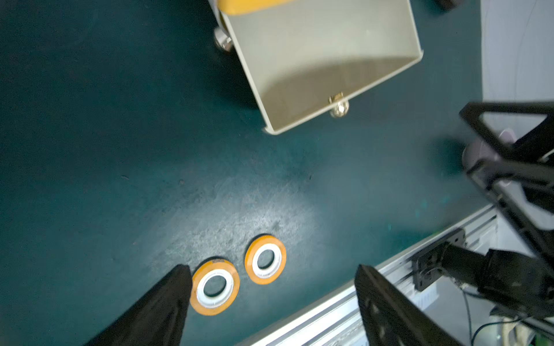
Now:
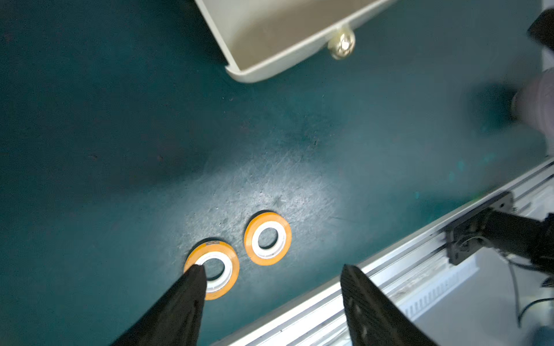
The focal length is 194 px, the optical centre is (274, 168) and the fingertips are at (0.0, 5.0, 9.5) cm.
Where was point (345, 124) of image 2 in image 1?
[334, 164]
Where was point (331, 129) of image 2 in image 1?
[323, 166]
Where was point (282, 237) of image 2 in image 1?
[278, 259]
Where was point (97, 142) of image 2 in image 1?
[131, 164]
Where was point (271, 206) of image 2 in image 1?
[270, 229]
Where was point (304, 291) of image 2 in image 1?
[293, 311]
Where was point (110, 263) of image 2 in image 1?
[124, 276]
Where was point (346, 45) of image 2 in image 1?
[342, 109]
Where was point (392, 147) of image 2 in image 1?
[370, 184]
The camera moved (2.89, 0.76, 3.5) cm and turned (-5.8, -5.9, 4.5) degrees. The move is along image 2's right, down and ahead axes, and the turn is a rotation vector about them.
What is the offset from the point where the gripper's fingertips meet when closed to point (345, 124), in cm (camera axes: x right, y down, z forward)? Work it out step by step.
In image 1: (334, 164)
Lens distortion: small, but non-square pixels can throw off triangulation
Depth by eye ≈ 23.9 cm
Right of the camera ≈ 8.7 cm
Down from the camera ≈ -5.0 cm
Offset = (right, down, depth) - fingertips = (8.7, -5.0, 23.9) - (0.0, 5.0, 9.5) = (8.7, -10.0, 14.4) cm
Between the fingers? no
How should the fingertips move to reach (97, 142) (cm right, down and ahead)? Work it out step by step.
In image 1: (131, 164)
Lens distortion: small
With the camera's turn undone = (131, 164) rotated by (5.8, 5.9, -4.5) degrees = (159, 155)
Disparity in x = 159 - 97 = 62 px
Pixels from centre = 159 - 274 = -115 px
Depth = (focal length · move right - pixels from centre · move ahead) / disparity = (194 · 2.89 - (-115) · 3.5) / 62 = (560.66 - (-402.5)) / 62 = 963.16 / 62 = 15.5 cm
Right of the camera = (x - centre x) · depth / focal length = (97 - 274) · 15.5 / 194 = -14.1 cm
Down from the camera = (y - centre y) · depth / focal length = (142 - 168) · 15.5 / 194 = -2.1 cm
Offset = (right, down, depth) - fingertips = (-14.1, -2.1, 15.5) - (0.0, 5.0, 9.5) = (-14.1, -7.1, 6.0) cm
Between the fingers? no
